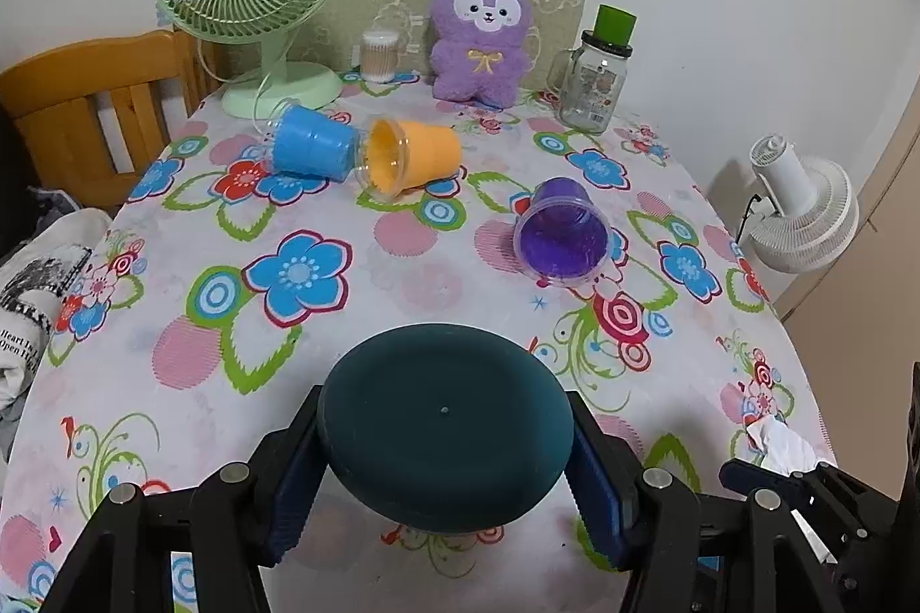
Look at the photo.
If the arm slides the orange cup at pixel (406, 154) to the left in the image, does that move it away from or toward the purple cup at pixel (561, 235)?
Away from.
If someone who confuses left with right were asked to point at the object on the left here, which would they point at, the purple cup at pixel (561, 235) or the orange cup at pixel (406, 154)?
The purple cup.
